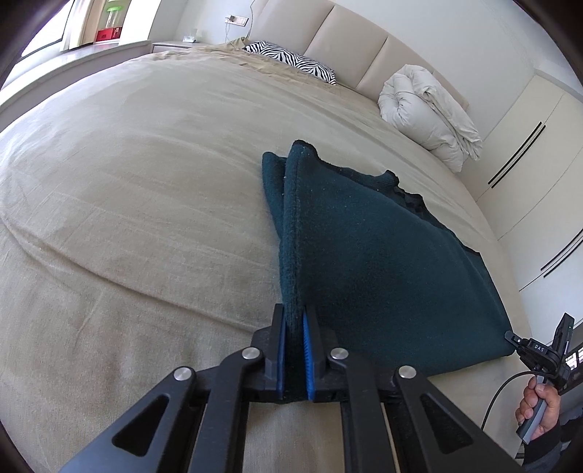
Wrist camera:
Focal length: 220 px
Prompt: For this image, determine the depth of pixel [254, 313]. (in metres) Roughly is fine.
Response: around 0.13 m

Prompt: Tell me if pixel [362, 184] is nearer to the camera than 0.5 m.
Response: yep

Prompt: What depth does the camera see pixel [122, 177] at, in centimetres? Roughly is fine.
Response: around 14 cm

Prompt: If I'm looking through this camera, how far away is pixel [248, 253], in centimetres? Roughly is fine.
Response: around 15 cm

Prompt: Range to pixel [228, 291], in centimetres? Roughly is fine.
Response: around 13 cm

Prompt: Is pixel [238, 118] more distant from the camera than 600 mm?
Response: nope

